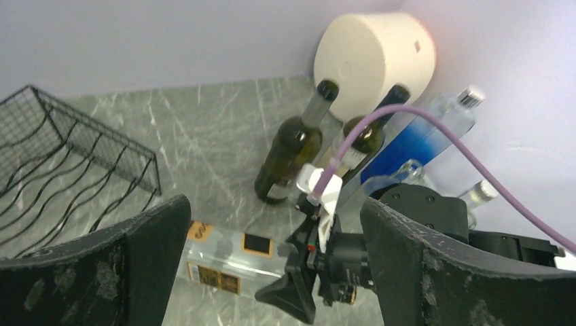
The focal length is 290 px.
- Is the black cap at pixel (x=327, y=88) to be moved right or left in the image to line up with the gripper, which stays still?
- left
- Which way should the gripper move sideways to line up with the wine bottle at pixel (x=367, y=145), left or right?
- right
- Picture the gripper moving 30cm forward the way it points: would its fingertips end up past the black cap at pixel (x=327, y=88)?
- yes
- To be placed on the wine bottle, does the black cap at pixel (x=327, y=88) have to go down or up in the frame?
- down
